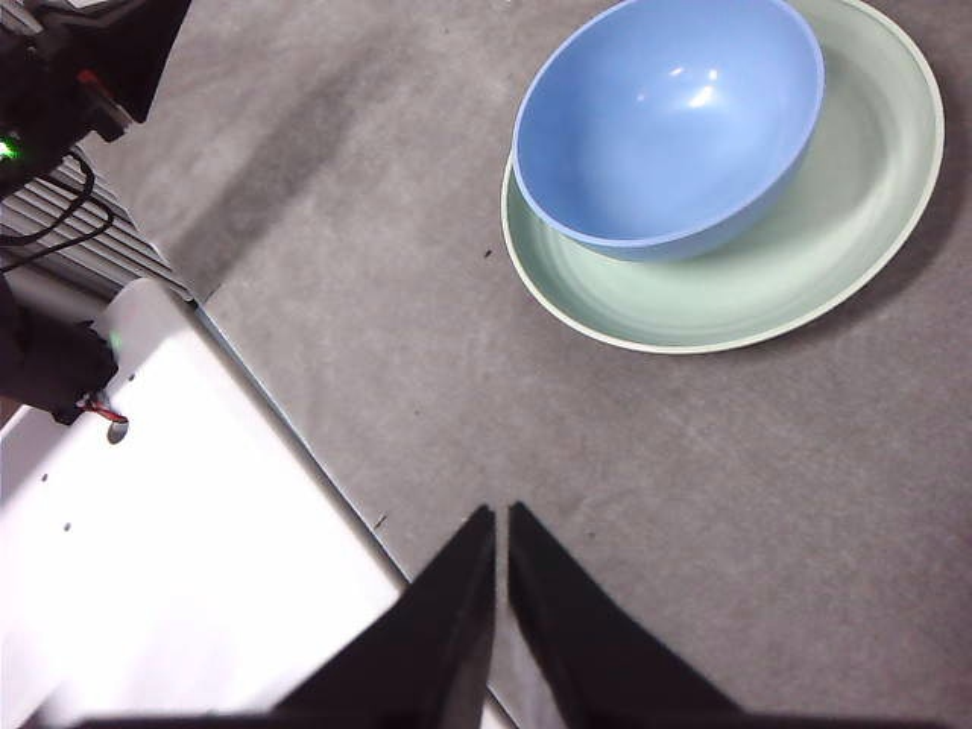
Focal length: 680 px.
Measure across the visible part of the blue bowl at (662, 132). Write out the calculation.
Real span ≈ 12.8 cm
Edge pixels: (515, 129), (811, 129)
Span in the image = 811 - 515 = 296 px
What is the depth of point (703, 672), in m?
0.27
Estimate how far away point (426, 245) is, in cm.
40.4
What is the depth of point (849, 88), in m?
0.33
